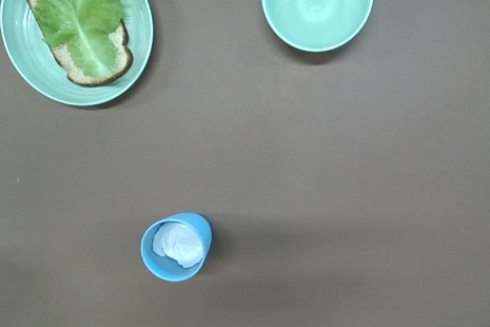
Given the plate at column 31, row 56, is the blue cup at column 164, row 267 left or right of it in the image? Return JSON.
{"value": "right"}
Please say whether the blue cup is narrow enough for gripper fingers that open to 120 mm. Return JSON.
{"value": true}
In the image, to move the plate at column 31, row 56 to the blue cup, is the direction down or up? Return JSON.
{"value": "down"}
